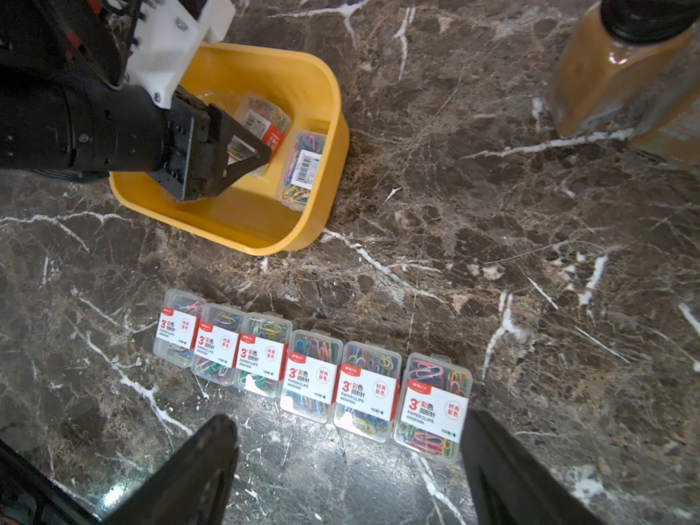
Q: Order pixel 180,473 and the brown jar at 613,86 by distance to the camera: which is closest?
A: That would be pixel 180,473.
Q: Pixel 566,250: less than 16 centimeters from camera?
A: No.
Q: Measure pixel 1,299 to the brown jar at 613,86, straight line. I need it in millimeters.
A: Around 766 millimeters, point to point.
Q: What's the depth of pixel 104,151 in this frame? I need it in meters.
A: 0.187 meters or so.
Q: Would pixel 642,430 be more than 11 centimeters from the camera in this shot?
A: Yes.
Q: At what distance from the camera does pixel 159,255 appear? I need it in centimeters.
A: Close to 36.2 centimeters.
